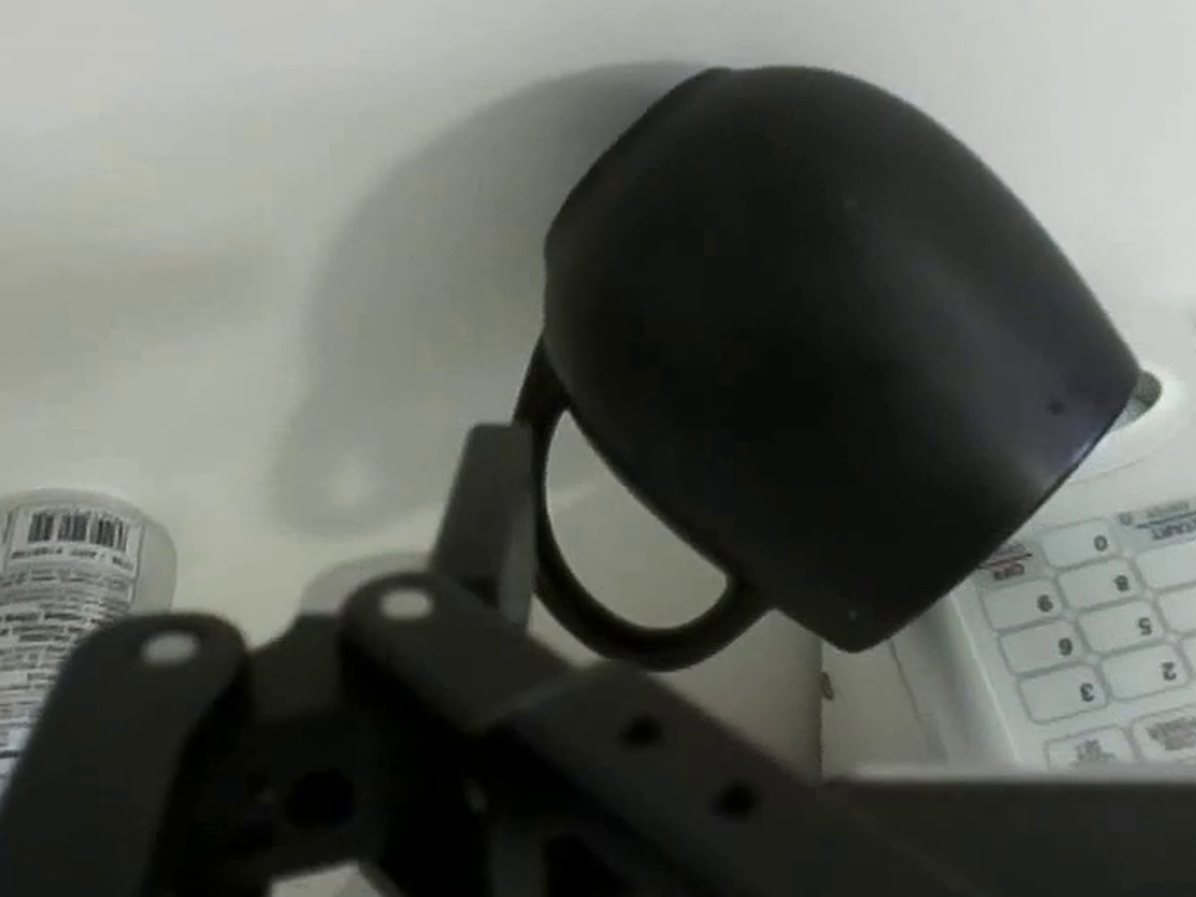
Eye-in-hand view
How wide should I open the fingers to get around the black cup? A rough figure will do.
14 centimetres
How far is the black cup at pixel (816, 330) from the control panel at pixel (1141, 631)? A rough figure will do.
12 centimetres
Depth to the control panel, please. A rough figure will do.
29 centimetres
